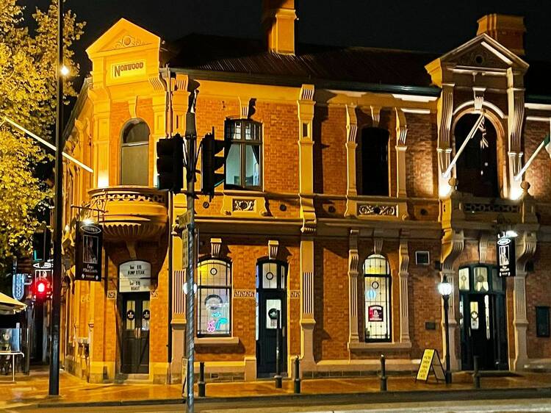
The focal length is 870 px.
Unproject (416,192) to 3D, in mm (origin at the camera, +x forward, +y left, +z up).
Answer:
(27250, -4386, 424)

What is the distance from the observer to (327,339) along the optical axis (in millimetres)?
25922

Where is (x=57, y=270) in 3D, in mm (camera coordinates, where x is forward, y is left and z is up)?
(20969, 5226, -1525)

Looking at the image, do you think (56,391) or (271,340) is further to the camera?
(271,340)

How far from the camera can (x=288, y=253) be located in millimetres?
25938

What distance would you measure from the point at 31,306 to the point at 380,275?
19.0 metres

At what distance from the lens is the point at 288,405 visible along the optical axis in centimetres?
1869

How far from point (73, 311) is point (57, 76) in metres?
11.1

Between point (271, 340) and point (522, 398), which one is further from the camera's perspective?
point (271, 340)

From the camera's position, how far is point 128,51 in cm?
2564

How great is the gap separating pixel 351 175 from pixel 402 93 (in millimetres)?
3148

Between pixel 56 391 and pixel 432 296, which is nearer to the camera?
pixel 56 391

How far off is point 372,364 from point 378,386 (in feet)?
10.3

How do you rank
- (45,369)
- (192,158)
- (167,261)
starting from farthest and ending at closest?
(45,369), (167,261), (192,158)

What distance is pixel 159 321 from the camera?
81.1 ft

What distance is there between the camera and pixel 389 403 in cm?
1895

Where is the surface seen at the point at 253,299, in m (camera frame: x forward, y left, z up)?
(25.47, 0.63, -2.71)

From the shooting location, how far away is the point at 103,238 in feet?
81.7

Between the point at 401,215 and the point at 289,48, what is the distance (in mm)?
6654

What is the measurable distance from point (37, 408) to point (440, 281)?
13247 mm

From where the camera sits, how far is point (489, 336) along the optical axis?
27531 millimetres

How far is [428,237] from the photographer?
2711 centimetres

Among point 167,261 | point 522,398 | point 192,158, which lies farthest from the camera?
point 167,261
